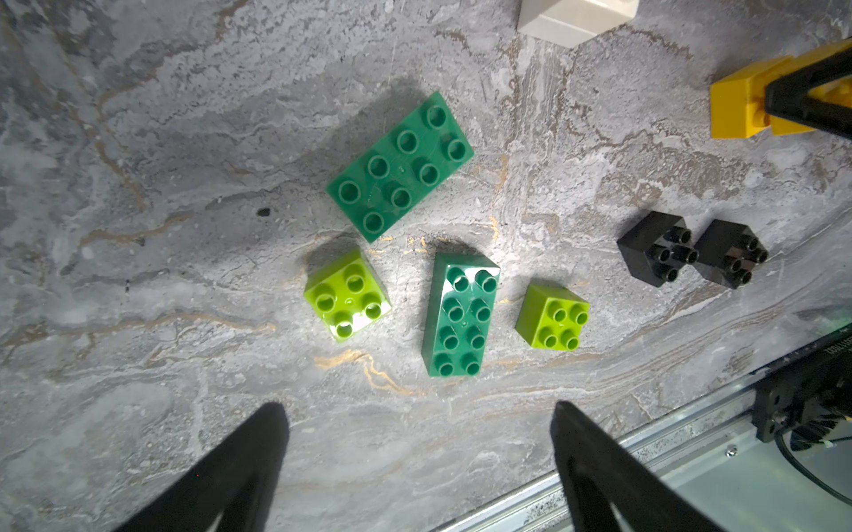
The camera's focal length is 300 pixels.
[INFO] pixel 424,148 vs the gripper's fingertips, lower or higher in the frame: higher
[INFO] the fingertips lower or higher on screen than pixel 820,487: higher
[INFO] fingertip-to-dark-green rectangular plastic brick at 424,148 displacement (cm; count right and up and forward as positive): [0.2, 6.8, 7.2]
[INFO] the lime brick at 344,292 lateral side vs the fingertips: left
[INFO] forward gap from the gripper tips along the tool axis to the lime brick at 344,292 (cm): 5.5
